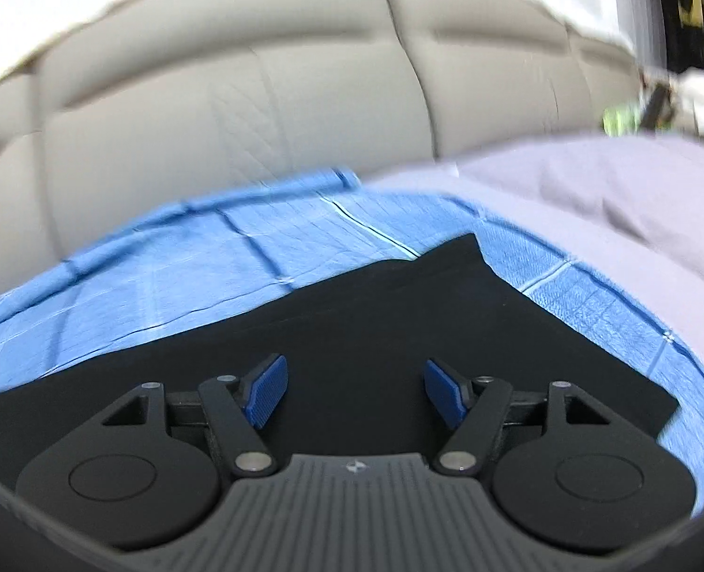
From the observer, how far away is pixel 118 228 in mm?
389

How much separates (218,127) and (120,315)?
291mm

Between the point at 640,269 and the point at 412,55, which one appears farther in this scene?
the point at 412,55

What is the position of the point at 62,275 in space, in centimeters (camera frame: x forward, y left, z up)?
(33.2, 36.3, 0.9)

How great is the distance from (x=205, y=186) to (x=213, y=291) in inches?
9.38

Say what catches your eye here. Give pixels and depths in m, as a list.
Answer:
- pants (371,315): 0.182 m
- blue sheet (173,277): 0.269 m
- grey sofa backrest (249,99): 0.415 m
- lilac cloth (610,197): 0.372 m

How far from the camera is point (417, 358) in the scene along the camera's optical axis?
0.15 metres

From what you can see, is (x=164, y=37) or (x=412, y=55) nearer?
(x=164, y=37)

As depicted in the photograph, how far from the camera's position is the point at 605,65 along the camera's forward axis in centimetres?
75.5

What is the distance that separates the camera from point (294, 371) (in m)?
0.15

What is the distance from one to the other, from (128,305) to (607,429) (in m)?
0.30

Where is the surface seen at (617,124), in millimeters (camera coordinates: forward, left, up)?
(727, -768, 463)

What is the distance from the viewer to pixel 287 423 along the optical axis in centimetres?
13.0

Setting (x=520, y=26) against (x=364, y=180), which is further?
(x=520, y=26)

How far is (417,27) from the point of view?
527 mm

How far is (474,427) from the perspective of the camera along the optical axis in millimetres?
68

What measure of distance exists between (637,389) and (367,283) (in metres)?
0.16

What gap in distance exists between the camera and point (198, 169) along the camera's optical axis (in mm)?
410
